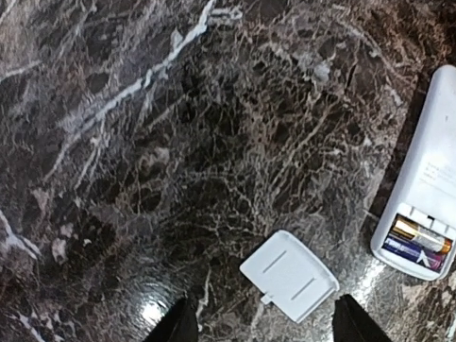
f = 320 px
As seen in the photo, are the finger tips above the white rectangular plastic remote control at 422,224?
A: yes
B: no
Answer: B
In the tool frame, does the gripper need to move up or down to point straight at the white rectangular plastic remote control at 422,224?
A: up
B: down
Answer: B
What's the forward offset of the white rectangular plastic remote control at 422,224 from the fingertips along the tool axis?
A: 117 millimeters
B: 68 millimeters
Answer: B
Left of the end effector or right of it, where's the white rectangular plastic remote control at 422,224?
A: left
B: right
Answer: B
